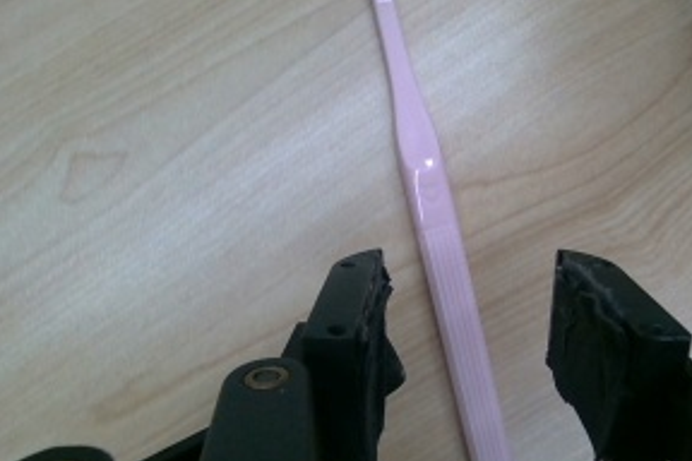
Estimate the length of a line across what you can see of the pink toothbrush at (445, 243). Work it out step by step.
Physical span ≈ 1.3 cm
Endpoints: (418, 249), (460, 240)
Apparent span = √((460 - 418)² + (249 - 240)²) = 43 px
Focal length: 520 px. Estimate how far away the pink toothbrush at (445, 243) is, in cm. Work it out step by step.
Distance = focal length · physical span / apparent span = 520 · 1.3 / 43 = 15.7 cm
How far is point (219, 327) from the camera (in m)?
0.151
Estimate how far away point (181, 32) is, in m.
0.142
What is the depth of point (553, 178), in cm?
15.8
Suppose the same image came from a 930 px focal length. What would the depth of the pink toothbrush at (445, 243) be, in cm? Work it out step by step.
Distance = focal length · physical span / apparent span = 930 · 1.3 / 43 = 28.1 cm
